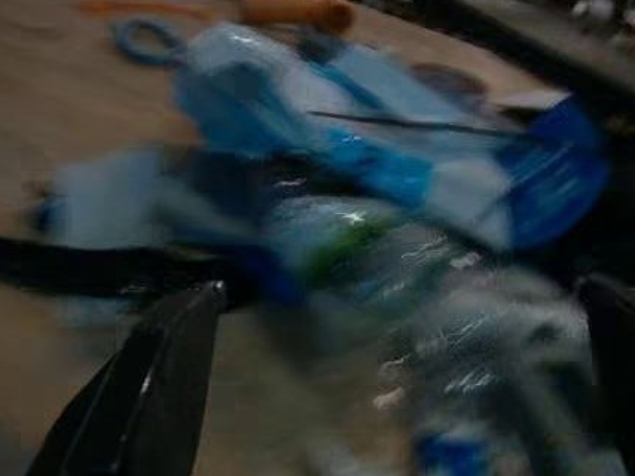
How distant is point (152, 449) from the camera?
0.08 metres

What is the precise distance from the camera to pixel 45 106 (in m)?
0.42

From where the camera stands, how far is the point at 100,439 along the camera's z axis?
71 millimetres

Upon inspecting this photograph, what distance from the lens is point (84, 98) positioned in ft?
1.46

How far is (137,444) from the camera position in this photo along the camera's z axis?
7.3cm

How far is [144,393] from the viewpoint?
3.05 inches

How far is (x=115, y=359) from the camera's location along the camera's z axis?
85 millimetres

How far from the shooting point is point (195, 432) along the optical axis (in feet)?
0.32
